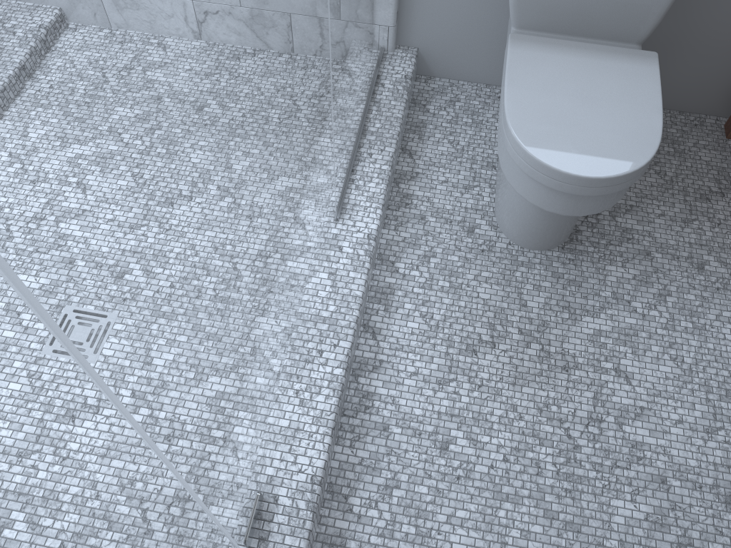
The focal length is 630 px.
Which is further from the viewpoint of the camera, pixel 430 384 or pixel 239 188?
pixel 239 188

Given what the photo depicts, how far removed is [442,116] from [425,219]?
1.40 ft

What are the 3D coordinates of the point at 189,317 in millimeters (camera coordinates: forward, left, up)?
(1808, 503, -125)

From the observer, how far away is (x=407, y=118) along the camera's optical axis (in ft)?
6.67

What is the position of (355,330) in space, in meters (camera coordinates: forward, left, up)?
(1.50, 0.02, -0.13)

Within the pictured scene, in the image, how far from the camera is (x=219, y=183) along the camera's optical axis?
198cm

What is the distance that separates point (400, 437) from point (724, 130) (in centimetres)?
147

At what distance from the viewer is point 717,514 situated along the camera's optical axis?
1381mm

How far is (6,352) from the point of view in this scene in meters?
2.13

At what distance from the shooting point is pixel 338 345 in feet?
4.82

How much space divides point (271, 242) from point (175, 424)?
0.57 metres

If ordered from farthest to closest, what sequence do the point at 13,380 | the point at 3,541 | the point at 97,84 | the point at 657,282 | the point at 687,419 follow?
the point at 97,84, the point at 13,380, the point at 3,541, the point at 657,282, the point at 687,419

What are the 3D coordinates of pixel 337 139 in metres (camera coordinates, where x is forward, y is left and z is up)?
(2.33, 0.10, 0.50)

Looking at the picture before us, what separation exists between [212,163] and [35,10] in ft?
4.12

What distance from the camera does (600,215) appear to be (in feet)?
6.01

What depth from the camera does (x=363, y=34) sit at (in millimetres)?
2607

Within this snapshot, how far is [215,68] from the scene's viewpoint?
2245mm

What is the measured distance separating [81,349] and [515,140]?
58.9 inches

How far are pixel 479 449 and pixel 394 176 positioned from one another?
2.77 feet

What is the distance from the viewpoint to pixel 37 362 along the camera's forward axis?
2074mm

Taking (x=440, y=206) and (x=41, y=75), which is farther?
(x=41, y=75)

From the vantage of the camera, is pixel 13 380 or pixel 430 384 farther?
pixel 13 380

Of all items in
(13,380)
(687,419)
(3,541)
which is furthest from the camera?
(13,380)
